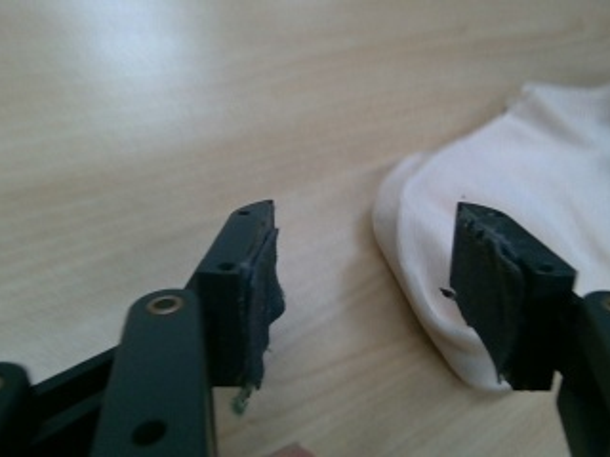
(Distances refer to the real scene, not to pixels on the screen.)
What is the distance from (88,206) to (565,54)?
0.30m

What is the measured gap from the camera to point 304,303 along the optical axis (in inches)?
4.85

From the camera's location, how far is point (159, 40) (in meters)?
0.17

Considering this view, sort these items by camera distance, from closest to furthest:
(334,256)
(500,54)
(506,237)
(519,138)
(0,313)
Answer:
(506,237) → (0,313) → (334,256) → (519,138) → (500,54)

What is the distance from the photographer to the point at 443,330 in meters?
0.11

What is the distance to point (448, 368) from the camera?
0.12 metres

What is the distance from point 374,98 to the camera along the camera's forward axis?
0.19 metres

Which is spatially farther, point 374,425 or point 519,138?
point 519,138

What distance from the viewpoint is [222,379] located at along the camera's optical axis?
75 millimetres

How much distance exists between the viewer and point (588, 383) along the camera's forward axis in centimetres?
6.0

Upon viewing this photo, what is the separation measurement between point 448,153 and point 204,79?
0.336ft

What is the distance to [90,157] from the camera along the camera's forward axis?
133 mm

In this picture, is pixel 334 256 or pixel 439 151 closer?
pixel 334 256

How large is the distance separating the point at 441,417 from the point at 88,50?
0.17m

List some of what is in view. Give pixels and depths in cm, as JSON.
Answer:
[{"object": "sock", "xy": [578, 181], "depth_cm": 18.2}]

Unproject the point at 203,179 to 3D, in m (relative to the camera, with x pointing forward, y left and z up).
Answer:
(0.138, 0.033, 0.016)

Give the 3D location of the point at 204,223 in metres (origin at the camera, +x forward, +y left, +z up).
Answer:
(0.130, 0.031, 0.001)

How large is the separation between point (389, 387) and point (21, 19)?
0.18m
